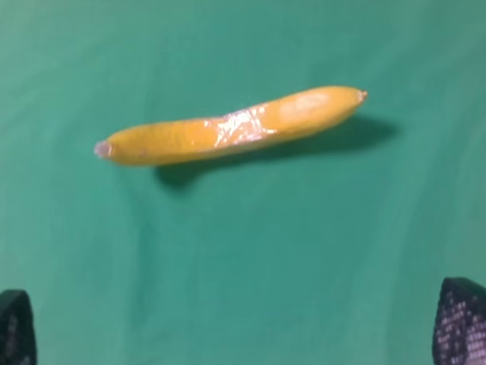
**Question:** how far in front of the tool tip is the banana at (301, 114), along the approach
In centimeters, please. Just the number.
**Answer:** 24.7

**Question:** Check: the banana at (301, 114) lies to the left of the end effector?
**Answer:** no

